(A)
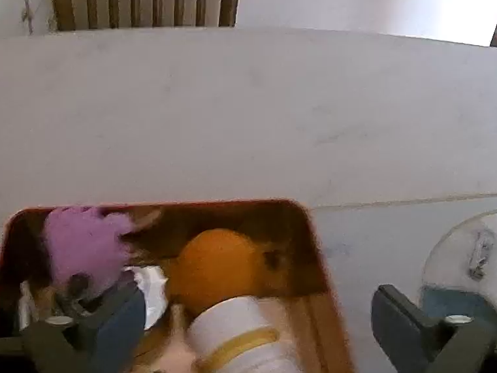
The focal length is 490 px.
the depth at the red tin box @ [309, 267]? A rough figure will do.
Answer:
about 28 cm
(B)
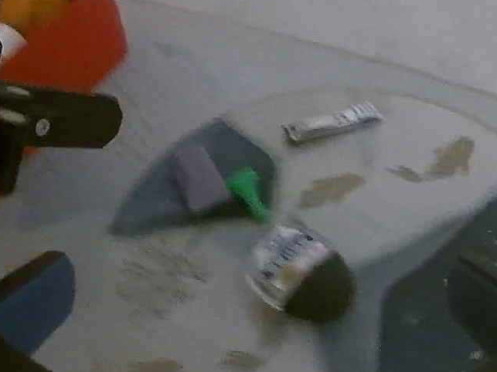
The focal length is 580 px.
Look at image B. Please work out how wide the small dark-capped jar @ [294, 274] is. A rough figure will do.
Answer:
about 5 cm
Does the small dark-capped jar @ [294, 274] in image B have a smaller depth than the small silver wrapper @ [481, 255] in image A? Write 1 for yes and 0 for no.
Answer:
1
